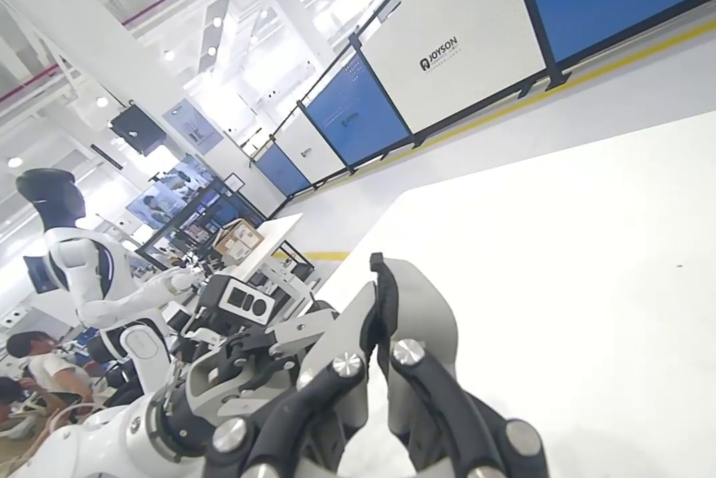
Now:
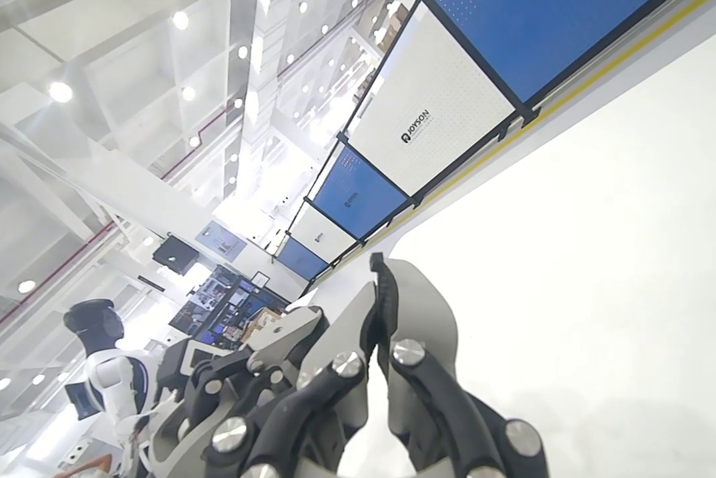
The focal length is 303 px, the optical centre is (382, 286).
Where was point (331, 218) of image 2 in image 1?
[323, 134]
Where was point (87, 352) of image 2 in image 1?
[40, 222]
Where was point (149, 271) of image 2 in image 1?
[101, 139]
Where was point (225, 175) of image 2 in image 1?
[204, 43]
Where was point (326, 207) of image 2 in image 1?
[320, 119]
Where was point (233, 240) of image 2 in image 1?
[208, 130]
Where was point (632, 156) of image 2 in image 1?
[636, 203]
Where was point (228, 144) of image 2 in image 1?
[212, 1]
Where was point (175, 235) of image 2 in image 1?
[138, 105]
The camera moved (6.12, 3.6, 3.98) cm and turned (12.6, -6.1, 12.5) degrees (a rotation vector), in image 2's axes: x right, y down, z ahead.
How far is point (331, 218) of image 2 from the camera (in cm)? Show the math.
Same point in image 1: (323, 134)
Lens distortion: small
Without the rotation = (323, 134) rotated by (-12.6, 6.1, -12.5) degrees = (337, 223)
Disparity in x = 337 - 331 = 6 px, too small to triangulate
Estimated depth ~ 416.2 cm
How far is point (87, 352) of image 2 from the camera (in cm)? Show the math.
Same point in image 1: (40, 222)
Lens distortion: too large to triangulate
Estimated depth ~ 134.6 cm
